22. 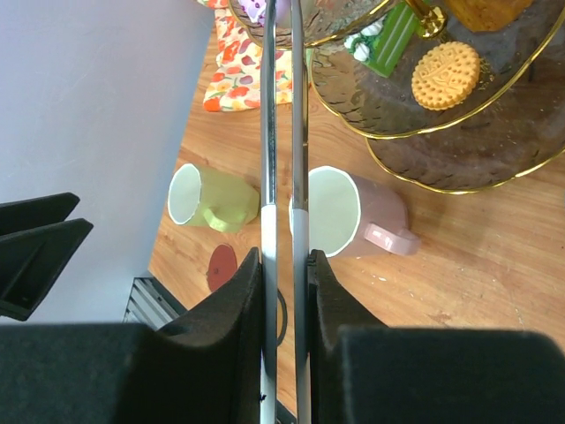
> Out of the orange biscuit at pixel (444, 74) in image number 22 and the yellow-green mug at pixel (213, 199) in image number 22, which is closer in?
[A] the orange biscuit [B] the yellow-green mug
[A]
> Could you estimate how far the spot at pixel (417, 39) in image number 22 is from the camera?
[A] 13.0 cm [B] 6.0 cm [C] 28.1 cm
[C]
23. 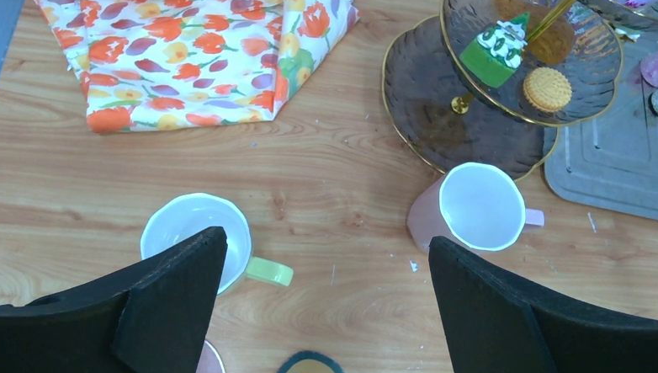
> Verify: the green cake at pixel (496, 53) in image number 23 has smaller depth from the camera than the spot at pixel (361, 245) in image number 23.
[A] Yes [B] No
[A]
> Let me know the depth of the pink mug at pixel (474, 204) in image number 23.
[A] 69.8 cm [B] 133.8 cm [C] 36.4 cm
[C]
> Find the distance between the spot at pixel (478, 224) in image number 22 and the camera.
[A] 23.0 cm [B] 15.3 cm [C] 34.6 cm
[C]
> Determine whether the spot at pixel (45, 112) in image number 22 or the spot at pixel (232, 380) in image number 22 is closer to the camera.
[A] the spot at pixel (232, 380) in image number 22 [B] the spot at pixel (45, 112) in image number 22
[A]
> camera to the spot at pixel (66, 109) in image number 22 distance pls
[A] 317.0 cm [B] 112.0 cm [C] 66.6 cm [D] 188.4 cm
[C]
